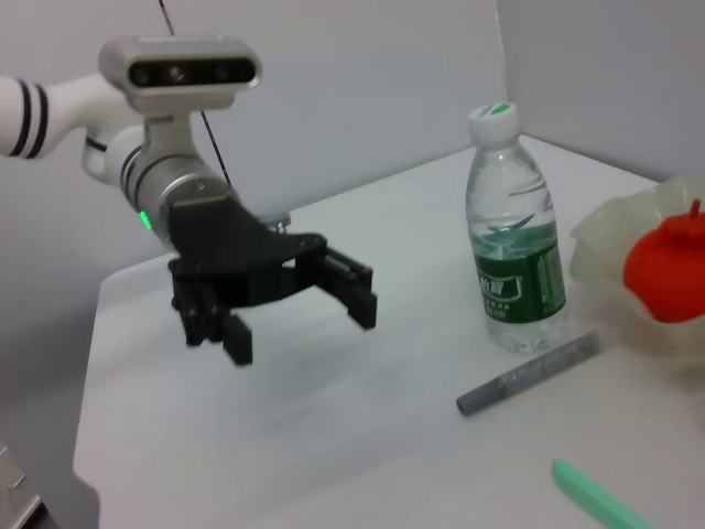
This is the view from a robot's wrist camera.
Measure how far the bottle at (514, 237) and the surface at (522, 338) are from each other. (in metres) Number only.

0.082

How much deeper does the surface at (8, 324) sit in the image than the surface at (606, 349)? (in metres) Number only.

0.384

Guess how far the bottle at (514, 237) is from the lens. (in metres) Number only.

0.443

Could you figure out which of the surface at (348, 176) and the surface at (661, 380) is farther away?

surface at (348, 176)

